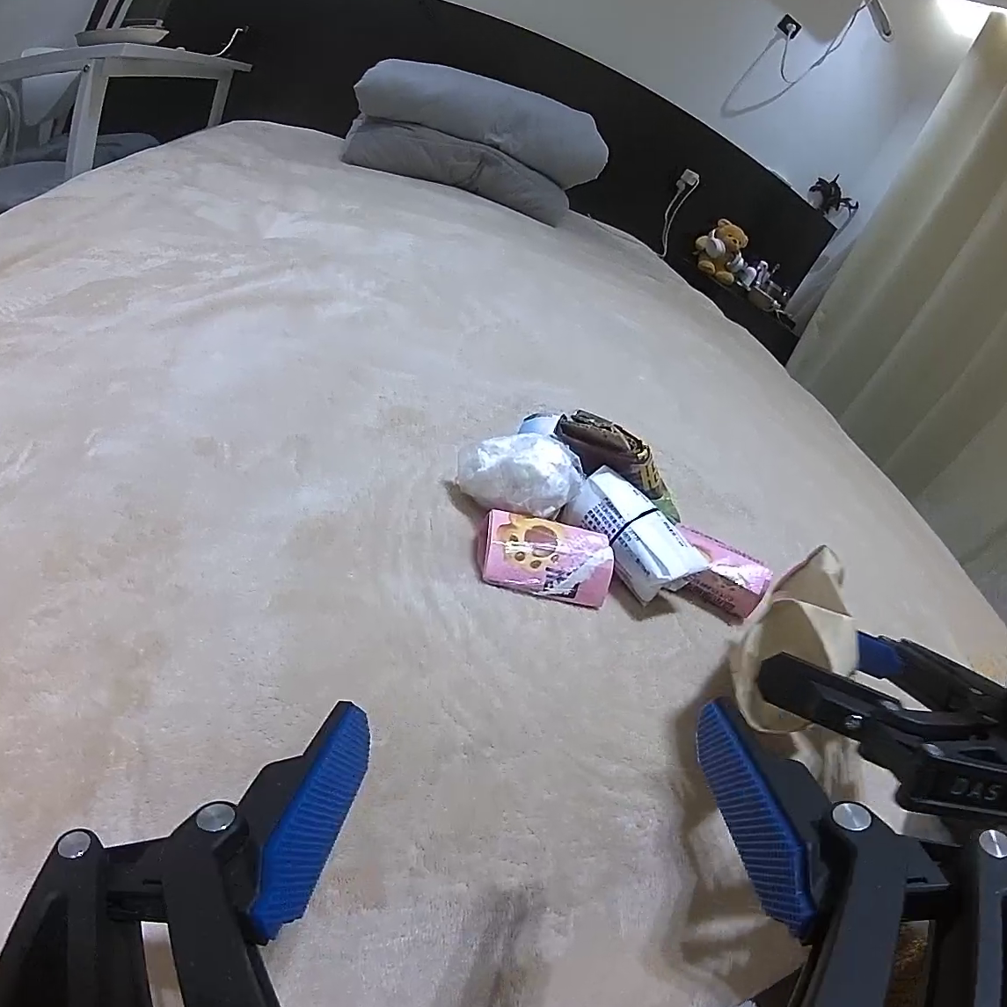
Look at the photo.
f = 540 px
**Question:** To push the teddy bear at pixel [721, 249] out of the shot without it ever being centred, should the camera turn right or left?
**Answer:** left

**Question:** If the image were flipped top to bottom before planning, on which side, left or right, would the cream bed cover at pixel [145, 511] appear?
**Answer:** left

